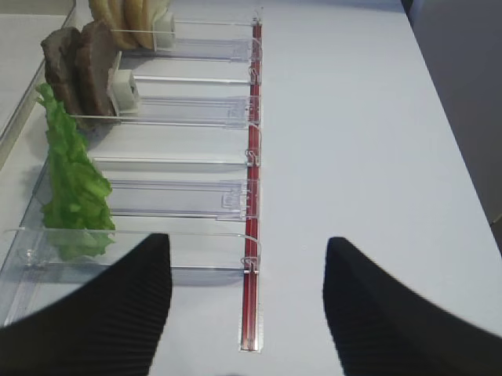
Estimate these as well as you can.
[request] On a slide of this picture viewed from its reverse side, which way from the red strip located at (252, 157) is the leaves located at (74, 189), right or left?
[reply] Right.
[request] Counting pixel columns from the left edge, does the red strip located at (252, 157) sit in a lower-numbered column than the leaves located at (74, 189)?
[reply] No.
